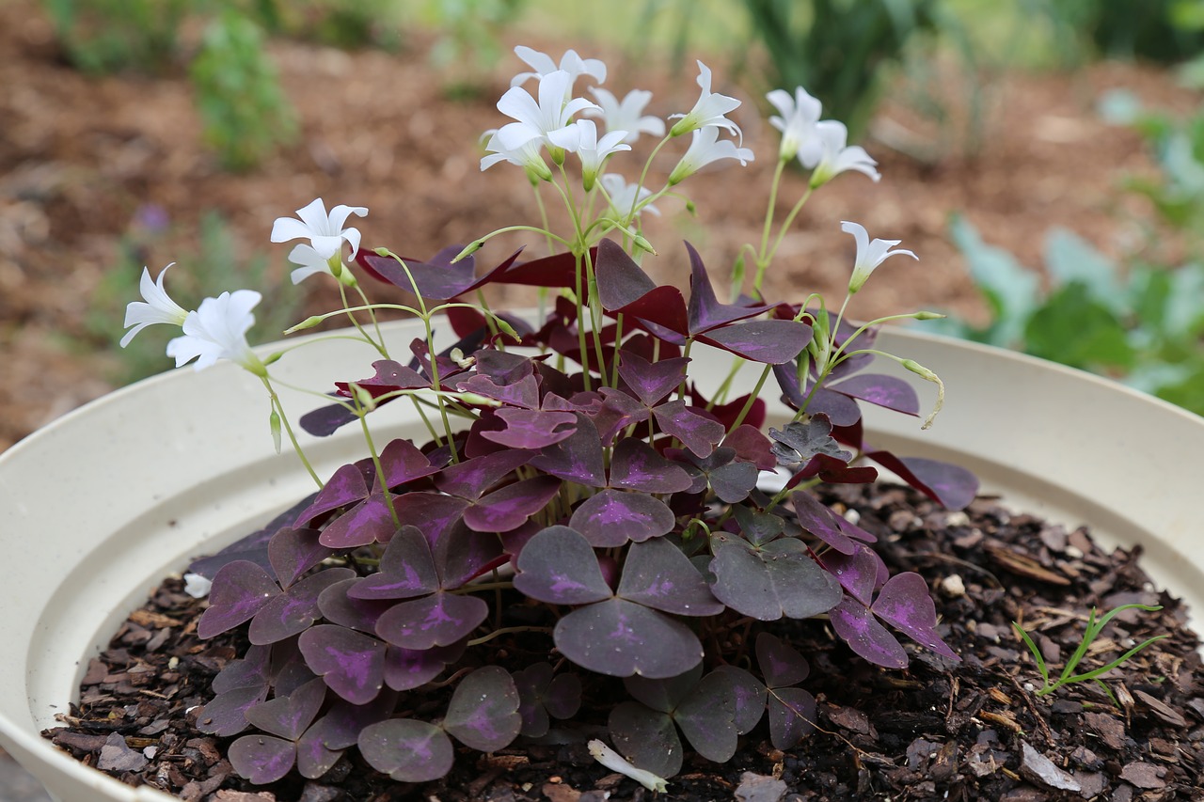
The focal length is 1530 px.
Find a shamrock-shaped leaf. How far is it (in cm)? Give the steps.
Pixel: (407, 749)
Endpoints: (359, 740), (454, 759)
Size in pixels = √((454 - 359)² + (759 - 740)²) = 97 px
Physical size ≈ 2.9 cm
Depth = focal length × physical size / size in pixels = 1530 × 2.9 / 97 = 45.7 cm
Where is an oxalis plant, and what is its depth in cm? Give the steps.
Pixel: (562, 476)
Endpoints: (219, 734), (894, 241)
Size in pixels = √((894 - 219)² + (734 - 241)²) = 836 px
Physical size ≈ 27.0 cm
Depth = focal length × physical size / size in pixels = 1530 × 27.0 / 836 = 49.4 cm
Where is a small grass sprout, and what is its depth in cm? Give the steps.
Pixel: (1083, 651)
Endpoints: (1039, 671), (1161, 608)
Size in pixels = √((1161 - 1039)² + (671 - 608)²) = 137 px
Physical size ≈ 4.7 cm
Depth = focal length × physical size / size in pixels = 1530 × 4.7 / 137 = 52.5 cm
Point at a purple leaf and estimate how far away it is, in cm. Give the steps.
Pixel: (627, 641)
Endpoints: (553, 630), (702, 652)
Size in pixels = √((702 - 553)² + (652 - 630)²) = 151 px
Physical size ≈ 4.5 cm
Depth = focal length × physical size / size in pixels = 1530 × 4.5 / 151 = 45.6 cm
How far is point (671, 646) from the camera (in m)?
0.45
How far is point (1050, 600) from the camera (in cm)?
60.2
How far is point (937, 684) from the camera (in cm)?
52.8
